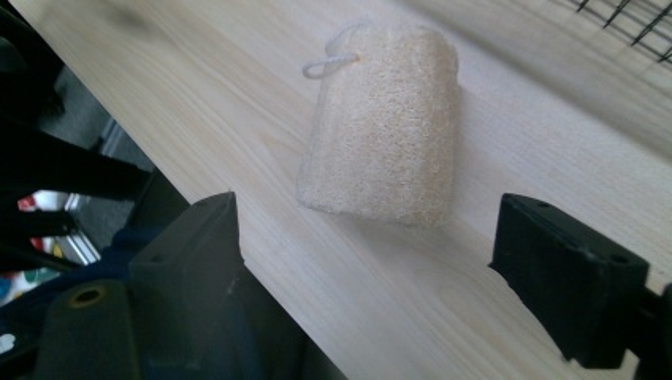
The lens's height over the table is 0.18 m.
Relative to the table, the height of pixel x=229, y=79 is 0.00 m.
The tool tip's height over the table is 0.08 m.
